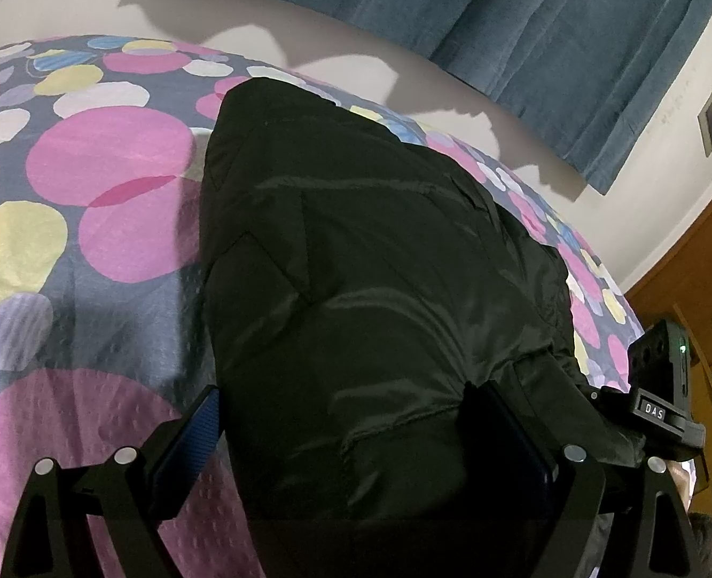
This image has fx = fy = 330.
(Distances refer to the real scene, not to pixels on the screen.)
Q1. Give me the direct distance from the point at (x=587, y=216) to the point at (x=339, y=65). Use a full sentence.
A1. A string stretched from the point at (x=587, y=216) to the point at (x=339, y=65) would measure 122.9 centimetres.

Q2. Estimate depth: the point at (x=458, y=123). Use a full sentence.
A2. Measured from the camera, the point at (x=458, y=123) is 80.0 centimetres away.

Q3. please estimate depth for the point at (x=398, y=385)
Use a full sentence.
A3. The point at (x=398, y=385) lies at roughly 10.2 centimetres from the camera.

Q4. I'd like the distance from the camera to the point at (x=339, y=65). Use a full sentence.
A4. Measured from the camera, the point at (x=339, y=65) is 62.9 centimetres away.

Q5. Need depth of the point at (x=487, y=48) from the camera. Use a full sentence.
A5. From the viewpoint of this photo, the point at (x=487, y=48) is 53.0 centimetres away.

